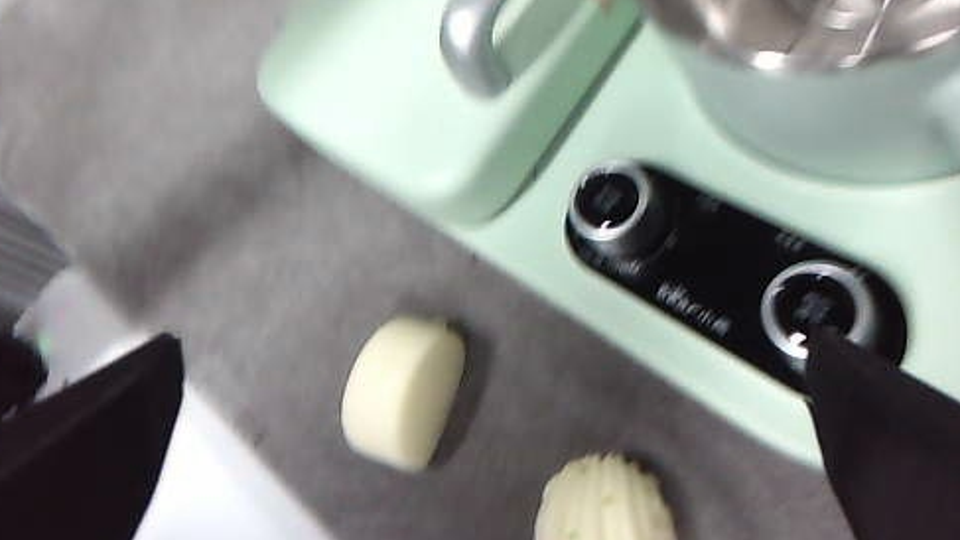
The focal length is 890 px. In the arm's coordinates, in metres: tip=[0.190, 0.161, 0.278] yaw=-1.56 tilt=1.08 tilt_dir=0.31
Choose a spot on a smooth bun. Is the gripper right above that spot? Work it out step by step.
Smooth bun: pixel (401, 393)
Spot straight below the gripper: below the image
Error right in the image ≈ -0.157 m
Error up in the image ≈ 0.091 m
Image right, in the arm's axes = (cos(yaw), sin(yaw)) = (cos(-1.56), sin(-1.56)) = (0.011, -1.000)
Image up, in the arm's axes = (-sin(yaw), cos(yaw)) = (1.000, 0.011)
Move = error right · image right + error up · image up = -0.157 · (0.011, -1.000) + 0.091 · (1.000, 0.011) = (0.089, 0.158) m
Target = tip + move = (0.190, 0.161) + (0.089, 0.158) = (0.279, 0.319) m
Distance to move = √(0.089² + 0.158²) = 0.181 m
Lined up (within 0.02 m)? 0.181 ≥ 0.02, so no
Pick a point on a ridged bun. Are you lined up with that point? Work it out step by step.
Ridged bun: pixel (604, 537)
Spot straight below the gripper: below the image
Error right in the image ≈ -0.077 m
Error up in the image ≈ 0.029 m
Image right, in the arm's axes = (cos(yaw), sin(yaw)) = (cos(-1.56), sin(-1.56)) = (0.011, -1.000)
Image up, in the arm's axes = (-sin(yaw), cos(yaw)) = (1.000, 0.011)
Move = error right · image right + error up · image up = -0.077 · (0.011, -1.000) + 0.029 · (1.000, 0.011) = (0.028, 0.077) m
Target = tip + move = (0.190, 0.161) + (0.028, 0.077) = (0.218, 0.238) m
Distance to move = √(0.028² + 0.077²) = 0.082 m
Lined up (within 0.02 m)? 0.082 ≥ 0.02, so no
